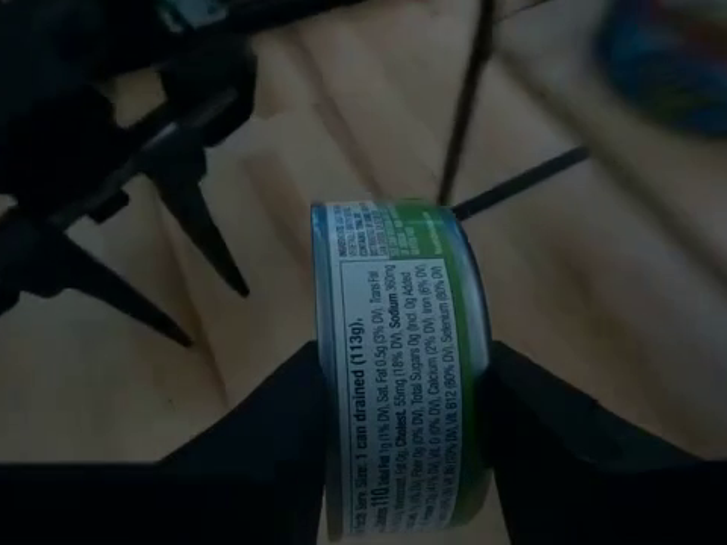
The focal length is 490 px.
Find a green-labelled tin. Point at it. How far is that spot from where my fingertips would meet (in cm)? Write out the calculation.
Where the fingertips would meet: pixel (397, 358), depth ≈ 10.9 cm
Green-labelled tin: pixel (402, 364), depth ≈ 9.0 cm
Ahead = object depth - fingertip depth = 9.0 - 10.9 = -1.9 cm
Right of the fingertips ≈ -0.1 cm
Down from the fingertips ≈ -0.2 cm
Total distance = √(ahead² + right² + down²) = √((-1.9)² + (-0.1)² + (-0.2)²) = 1.9 cm
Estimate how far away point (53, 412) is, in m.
0.276
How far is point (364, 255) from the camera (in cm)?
9.9
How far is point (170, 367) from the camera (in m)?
0.289
